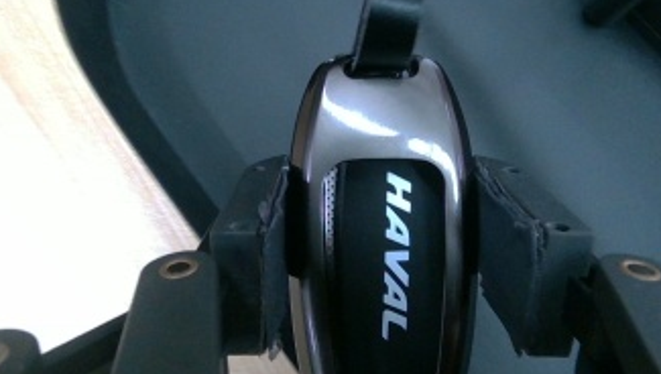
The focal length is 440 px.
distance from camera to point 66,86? About 15.9 cm
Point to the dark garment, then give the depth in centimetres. There isn't a dark garment in this view.
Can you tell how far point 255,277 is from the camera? About 7.1 cm
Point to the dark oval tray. 562,106
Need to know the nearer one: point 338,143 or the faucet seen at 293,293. I can't spot any faucet.
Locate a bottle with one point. I don't see a bottle.
